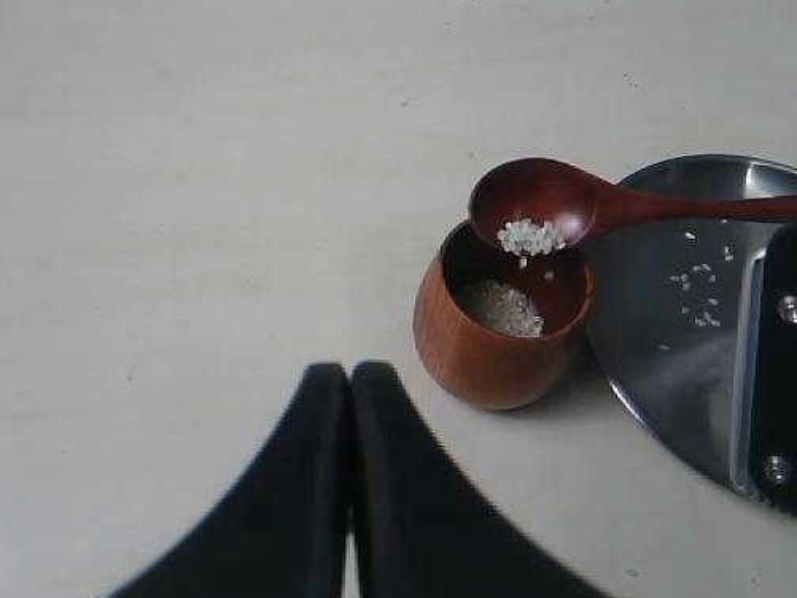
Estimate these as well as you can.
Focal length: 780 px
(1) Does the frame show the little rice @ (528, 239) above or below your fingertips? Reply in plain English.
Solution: In the frame, the little rice @ (528, 239) is above the fingertips.
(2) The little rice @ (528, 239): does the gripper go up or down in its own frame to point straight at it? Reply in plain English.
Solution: In the gripper's frame, the vertical direction toward the little rice @ (528, 239) is down.
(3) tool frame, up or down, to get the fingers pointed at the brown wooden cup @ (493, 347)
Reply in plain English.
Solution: It's down in the gripper's frame.
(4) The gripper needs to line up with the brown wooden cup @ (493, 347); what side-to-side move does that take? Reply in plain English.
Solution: 6.3 cm to the right or so.
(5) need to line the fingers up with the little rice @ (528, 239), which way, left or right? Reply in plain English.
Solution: Hmm, right.
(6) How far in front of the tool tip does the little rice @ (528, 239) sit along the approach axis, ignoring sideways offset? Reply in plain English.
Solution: Around 21.3 cm to go.
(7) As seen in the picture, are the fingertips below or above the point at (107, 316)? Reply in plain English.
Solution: The fingertips appear below the point at (107, 316) in the picture.
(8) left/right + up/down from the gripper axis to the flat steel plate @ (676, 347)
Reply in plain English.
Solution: Move the gripper 17.3 cm to the right and 13.6 cm down.
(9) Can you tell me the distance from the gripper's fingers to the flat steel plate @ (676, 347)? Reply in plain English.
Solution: 33.8 cm in a straight line.
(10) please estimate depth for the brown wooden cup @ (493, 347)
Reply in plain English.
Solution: About 32.6 cm.
